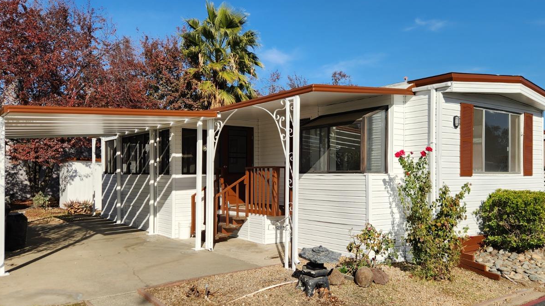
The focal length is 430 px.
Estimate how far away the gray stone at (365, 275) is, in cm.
611.7
